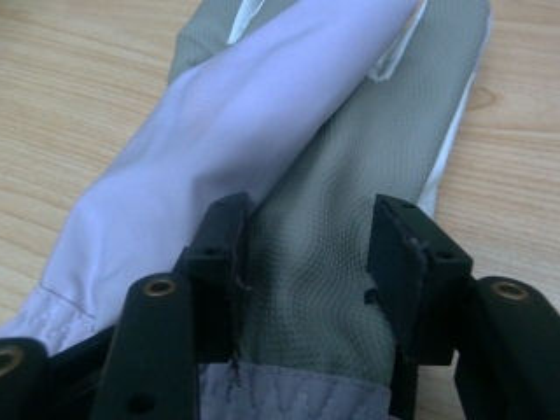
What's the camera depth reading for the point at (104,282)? 8.8 cm
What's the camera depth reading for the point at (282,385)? 8.0 cm
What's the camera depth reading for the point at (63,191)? 14.3 cm
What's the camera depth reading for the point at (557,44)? 16.5 cm
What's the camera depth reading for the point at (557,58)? 16.0 cm
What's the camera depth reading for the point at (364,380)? 7.8 cm
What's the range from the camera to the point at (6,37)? 19.3 cm
